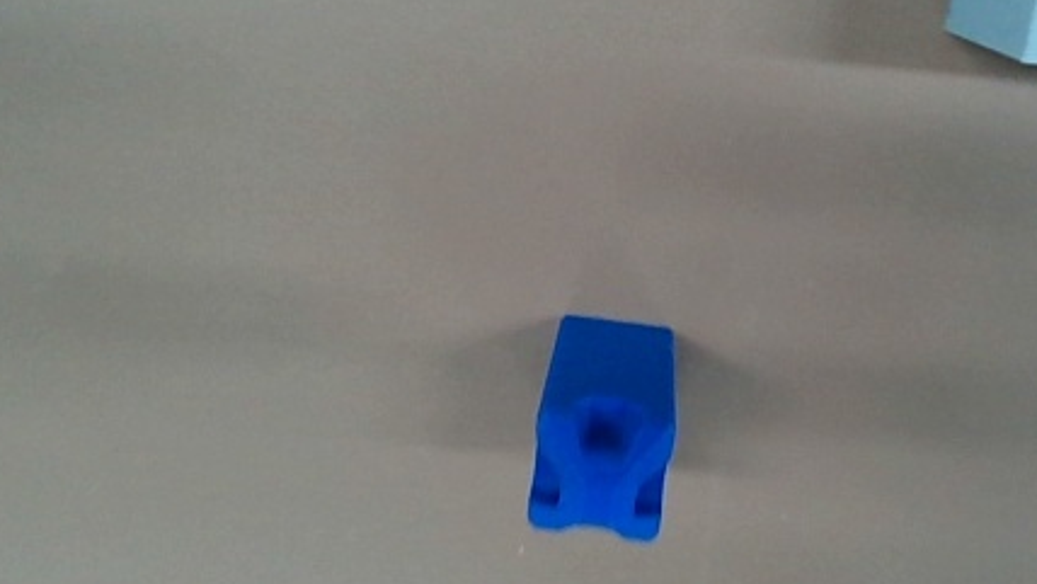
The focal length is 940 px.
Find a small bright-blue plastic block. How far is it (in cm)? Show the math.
Pixel: (606, 403)
Opposite edges: (539, 419), (674, 436)
Size in the image = √((674 − 539)² + (436 − 419)²) = 136 px
Real size ≈ 4.4 cm
Distance = focal length × real size / size in the image = 940 × 4.4 / 136 = 30.4 cm
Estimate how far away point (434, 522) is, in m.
0.409
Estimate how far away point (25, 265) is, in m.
0.365
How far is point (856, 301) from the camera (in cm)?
37.3
